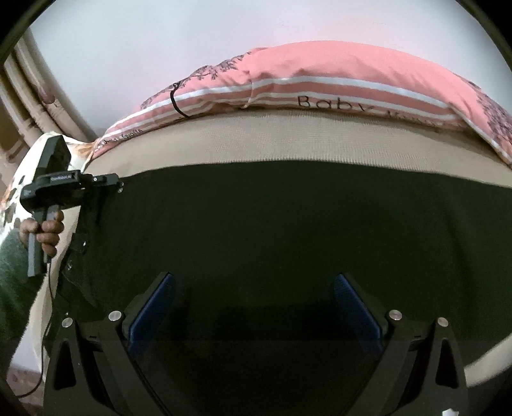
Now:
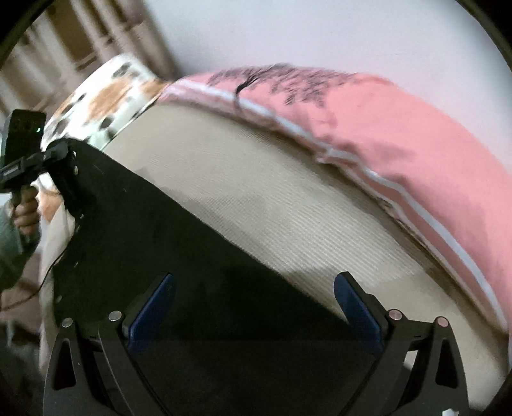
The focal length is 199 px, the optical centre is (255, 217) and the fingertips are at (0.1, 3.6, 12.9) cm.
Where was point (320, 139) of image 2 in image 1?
[244, 84]
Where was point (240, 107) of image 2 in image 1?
[176, 105]
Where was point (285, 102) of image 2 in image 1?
[211, 79]
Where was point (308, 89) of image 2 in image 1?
[221, 68]
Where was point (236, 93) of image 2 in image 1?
[170, 97]
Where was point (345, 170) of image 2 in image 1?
[268, 99]
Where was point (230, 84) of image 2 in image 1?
[163, 94]
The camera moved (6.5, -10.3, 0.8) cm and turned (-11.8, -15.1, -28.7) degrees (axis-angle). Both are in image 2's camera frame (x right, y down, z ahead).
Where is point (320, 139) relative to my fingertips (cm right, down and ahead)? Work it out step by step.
Same point in image 1: (244, 84)
Lens distortion: too large to triangulate
Depth ≈ 13.5 cm
Right of the camera ≈ 4.9 cm
Down from the camera ≈ -5.9 cm
From the fingertips = (right, down, depth) − fingertips = (4.9, -5.9, 13.5) − (0.1, 3.6, 12.9) = (4.8, -9.5, 0.6) cm
Between the fingers? no
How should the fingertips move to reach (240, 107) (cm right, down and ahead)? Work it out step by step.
Same point in image 1: (176, 105)
Lens distortion: too large to triangulate
Depth ≈ 19.8 cm
Right of the camera ≈ -1.7 cm
Down from the camera ≈ -12.4 cm
From the fingertips = (right, down, depth) − fingertips = (-1.7, -12.4, 19.8) − (0.1, 3.6, 12.9) = (-1.8, -16.0, 6.9) cm
Between the fingers? no
